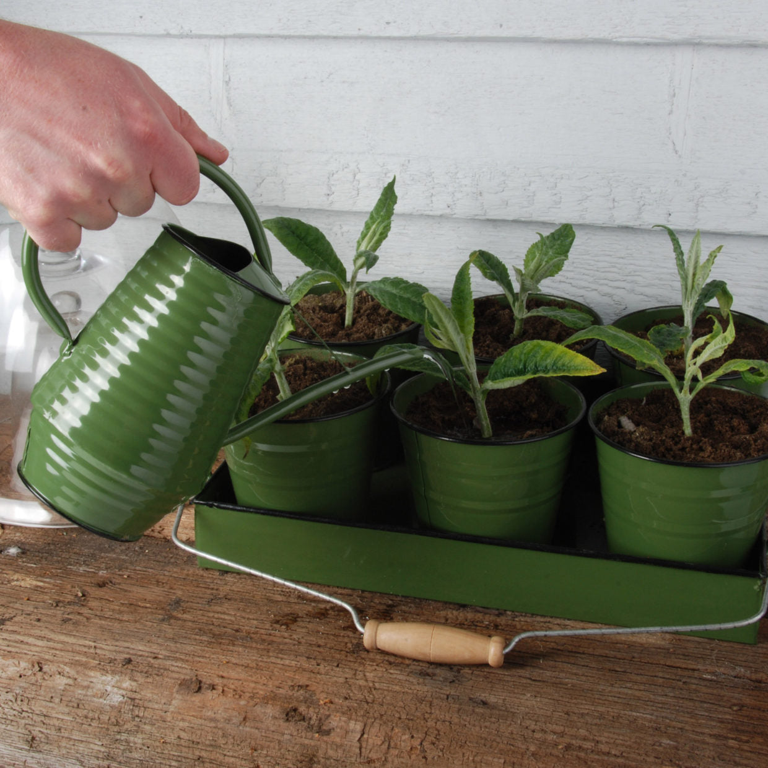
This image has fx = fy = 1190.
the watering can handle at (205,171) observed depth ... 57.5 centimeters
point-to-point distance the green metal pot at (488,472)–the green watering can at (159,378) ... 20.4 centimeters
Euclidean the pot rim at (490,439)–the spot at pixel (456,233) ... 27.9 centimeters
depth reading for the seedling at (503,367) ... 66.5 centimeters
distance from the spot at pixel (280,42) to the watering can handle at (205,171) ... 33.7 centimeters
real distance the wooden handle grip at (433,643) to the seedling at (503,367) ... 15.6 centimeters
